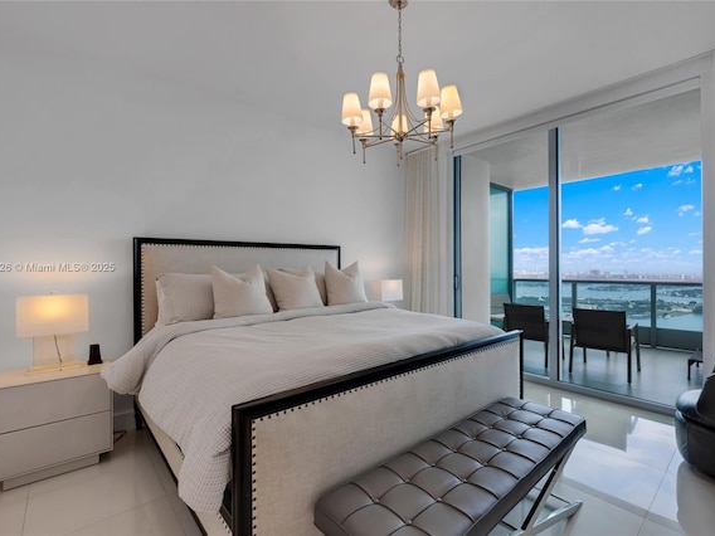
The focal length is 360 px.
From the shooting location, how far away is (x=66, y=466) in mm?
2172

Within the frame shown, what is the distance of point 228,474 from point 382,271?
3617mm

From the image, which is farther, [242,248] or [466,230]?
[466,230]

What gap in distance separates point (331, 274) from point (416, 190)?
199 centimetres

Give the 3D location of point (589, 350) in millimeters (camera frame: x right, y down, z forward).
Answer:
(2290, 813, 3578)

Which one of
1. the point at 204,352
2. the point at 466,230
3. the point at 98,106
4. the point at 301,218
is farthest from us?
the point at 466,230

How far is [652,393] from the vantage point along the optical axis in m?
3.13

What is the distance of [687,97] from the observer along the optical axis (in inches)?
115

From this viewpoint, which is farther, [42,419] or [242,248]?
[242,248]

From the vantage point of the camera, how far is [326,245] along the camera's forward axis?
4.02m

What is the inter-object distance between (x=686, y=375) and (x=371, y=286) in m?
2.99

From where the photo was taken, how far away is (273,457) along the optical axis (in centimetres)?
119

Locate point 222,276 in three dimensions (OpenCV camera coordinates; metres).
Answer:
(-1.02, 0.06, 2.74)

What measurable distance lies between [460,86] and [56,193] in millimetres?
3214

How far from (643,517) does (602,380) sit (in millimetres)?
1923

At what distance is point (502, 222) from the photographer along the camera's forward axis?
4228 mm

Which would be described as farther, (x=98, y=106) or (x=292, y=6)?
(x=98, y=106)

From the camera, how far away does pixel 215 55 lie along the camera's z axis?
2643 millimetres

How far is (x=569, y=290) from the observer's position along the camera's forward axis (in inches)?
143

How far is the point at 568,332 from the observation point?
11.9 feet

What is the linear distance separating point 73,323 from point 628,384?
14.5 ft

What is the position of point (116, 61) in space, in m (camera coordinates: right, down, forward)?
(-1.79, -1.54, 2.69)

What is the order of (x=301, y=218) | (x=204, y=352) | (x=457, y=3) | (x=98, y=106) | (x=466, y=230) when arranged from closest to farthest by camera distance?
(x=204, y=352), (x=457, y=3), (x=98, y=106), (x=301, y=218), (x=466, y=230)
